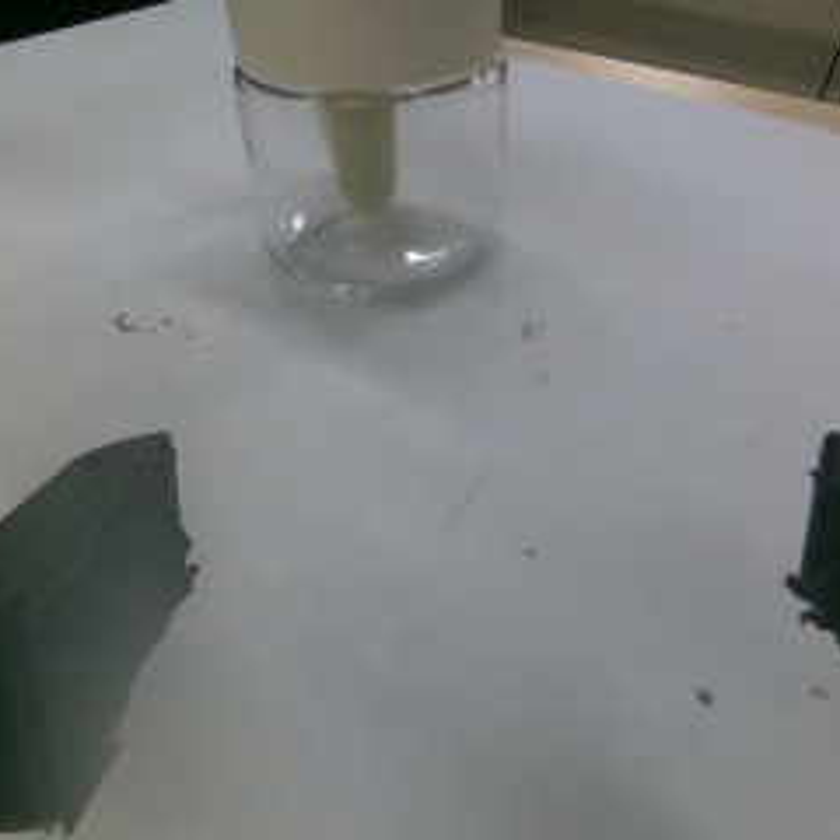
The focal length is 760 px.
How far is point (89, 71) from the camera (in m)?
0.45
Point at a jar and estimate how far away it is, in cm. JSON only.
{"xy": [369, 78], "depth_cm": 20.2}
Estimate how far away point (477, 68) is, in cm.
21.4
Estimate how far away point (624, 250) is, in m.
0.28
